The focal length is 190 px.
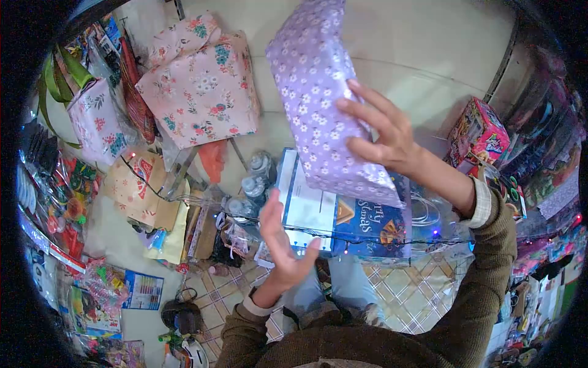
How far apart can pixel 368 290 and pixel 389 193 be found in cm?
49.4

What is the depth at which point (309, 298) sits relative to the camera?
0.529 meters

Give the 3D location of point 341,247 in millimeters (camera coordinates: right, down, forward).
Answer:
(81, 151, 412)

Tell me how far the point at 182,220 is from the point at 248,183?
0.468 metres

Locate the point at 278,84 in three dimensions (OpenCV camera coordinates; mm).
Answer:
(-33, -114, 197)

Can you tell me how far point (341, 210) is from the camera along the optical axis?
0.451m

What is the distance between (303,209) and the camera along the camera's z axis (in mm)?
436

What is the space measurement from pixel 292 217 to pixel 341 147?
0.267m

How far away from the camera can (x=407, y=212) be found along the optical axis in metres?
0.445

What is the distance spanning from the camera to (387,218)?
442 millimetres

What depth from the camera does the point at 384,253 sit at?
1.336 ft

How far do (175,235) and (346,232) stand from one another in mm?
724

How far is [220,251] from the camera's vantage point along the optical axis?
909mm

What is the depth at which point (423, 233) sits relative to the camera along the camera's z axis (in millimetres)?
462

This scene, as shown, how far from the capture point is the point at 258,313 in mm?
297

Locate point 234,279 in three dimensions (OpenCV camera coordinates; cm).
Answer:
(-46.6, 63.1, 103.9)
